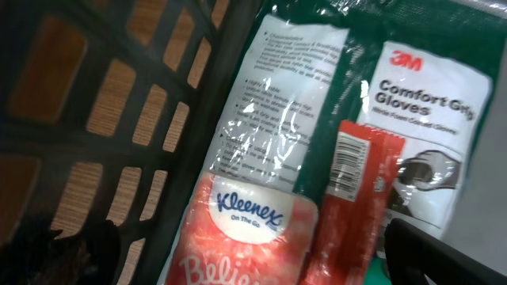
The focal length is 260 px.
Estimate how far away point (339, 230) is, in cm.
11.7
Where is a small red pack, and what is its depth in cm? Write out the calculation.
Location: (368, 149)
Edges: (323, 202), (382, 217)
Size in pixels = √((382 − 323)² + (217 − 202)²) = 61 px
True size ≈ 2.8 cm
Depth = focal length × true size / size in pixels = 260 × 2.8 / 61 = 11.9 cm
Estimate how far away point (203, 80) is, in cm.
13.4
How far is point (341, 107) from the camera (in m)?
0.130
